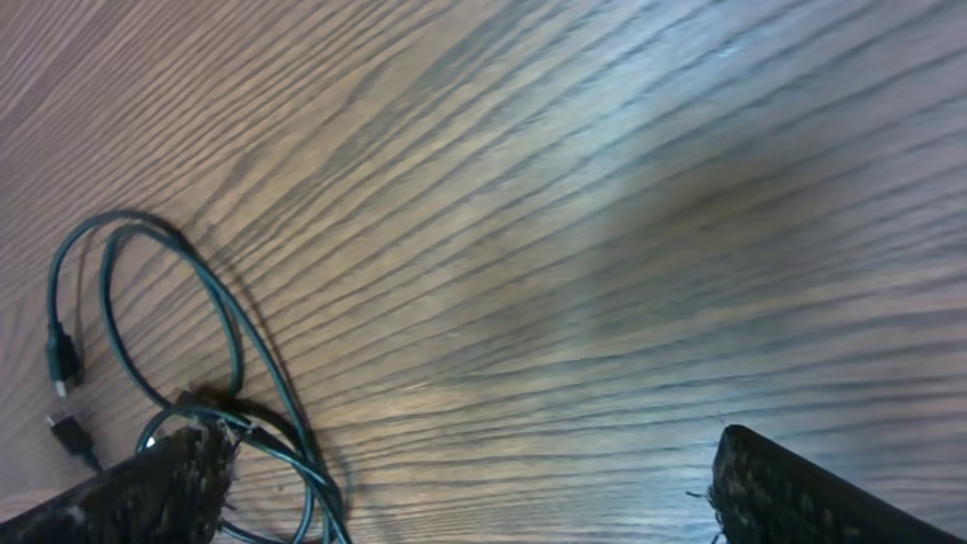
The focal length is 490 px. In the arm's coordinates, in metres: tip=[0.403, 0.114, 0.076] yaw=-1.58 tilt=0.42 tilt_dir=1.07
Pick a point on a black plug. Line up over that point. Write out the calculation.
Black plug: pixel (76, 440)
Going straight down, the gripper lands at: (567, 317)
Offset right in the image: about -0.306 m
Offset up in the image: about -0.122 m
Image right, in the arm's axes = (cos(yaw), sin(yaw)) = (cos(-1.58), sin(-1.58)) = (-0.009, -1.000)
Image up, in the arm's axes = (-sin(yaw), cos(yaw)) = (1.000, -0.009)
Move = offset right * image right + offset up * image up = -0.306 * (-0.009, -1.000) + (-0.122) * (1.000, -0.009) = (-0.119, 0.307) m
Target = tip + move = (0.403, 0.114) + (-0.119, 0.307) = (0.284, 0.421) m
Distance to move = sqrt((-0.119)^2 + 0.307^2) = 0.329 m
Lined up to begin with (within 0.02 m)? 0.329 >= 0.02, so no
